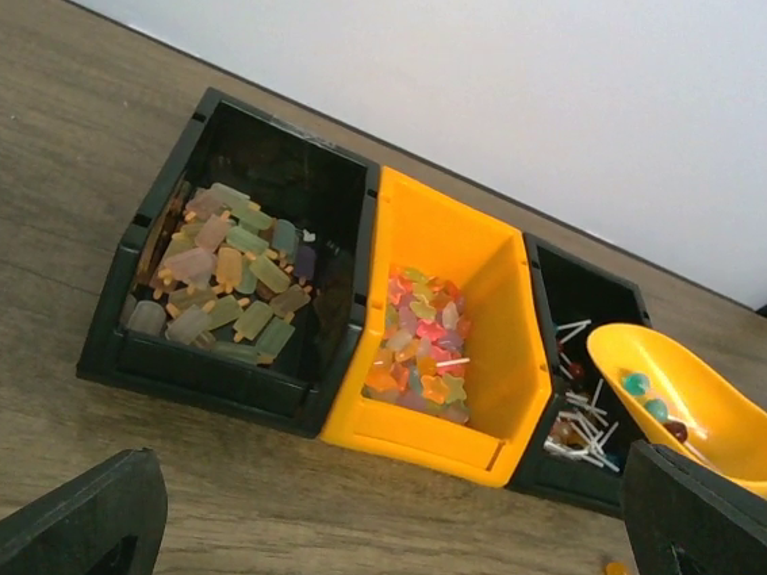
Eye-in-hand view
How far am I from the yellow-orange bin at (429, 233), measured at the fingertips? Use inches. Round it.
approx. 12 inches
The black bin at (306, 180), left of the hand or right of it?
left
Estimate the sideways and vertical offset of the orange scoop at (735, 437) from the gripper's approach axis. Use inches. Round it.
right 8 inches / down 5 inches
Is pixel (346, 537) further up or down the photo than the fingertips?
down
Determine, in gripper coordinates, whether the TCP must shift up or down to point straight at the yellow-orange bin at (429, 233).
down
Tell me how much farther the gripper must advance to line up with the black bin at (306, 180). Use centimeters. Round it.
approx. 29 centimeters
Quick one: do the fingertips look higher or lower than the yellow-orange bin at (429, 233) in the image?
lower
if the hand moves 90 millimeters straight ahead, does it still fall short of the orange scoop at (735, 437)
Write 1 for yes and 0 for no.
1
